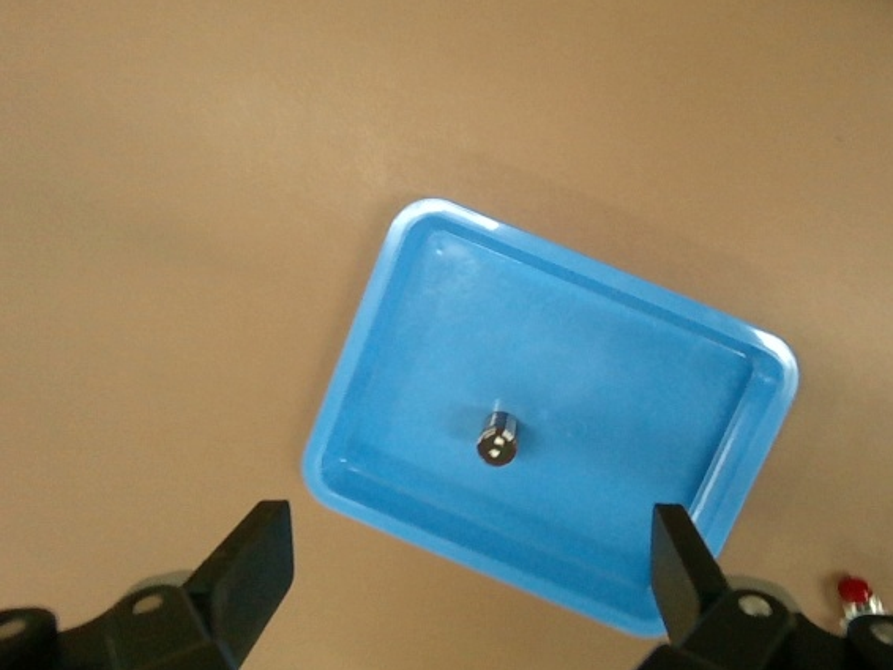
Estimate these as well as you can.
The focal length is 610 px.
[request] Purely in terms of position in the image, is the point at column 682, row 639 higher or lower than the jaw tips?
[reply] lower
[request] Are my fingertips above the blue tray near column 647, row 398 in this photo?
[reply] no
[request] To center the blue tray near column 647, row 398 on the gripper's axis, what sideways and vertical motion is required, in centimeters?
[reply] 12.2 centimeters right / 4.1 centimeters down
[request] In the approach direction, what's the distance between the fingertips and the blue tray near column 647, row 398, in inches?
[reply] about 13.0 inches
